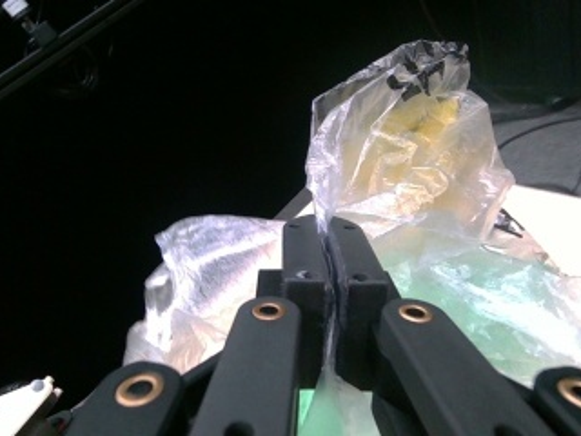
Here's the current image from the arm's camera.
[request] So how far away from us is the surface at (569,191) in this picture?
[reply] 124.4 cm.
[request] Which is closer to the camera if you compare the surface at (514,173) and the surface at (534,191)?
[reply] The surface at (534,191).
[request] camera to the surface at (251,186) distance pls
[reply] 120.8 cm.
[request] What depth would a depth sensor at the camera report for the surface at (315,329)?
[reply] 7.9 cm.
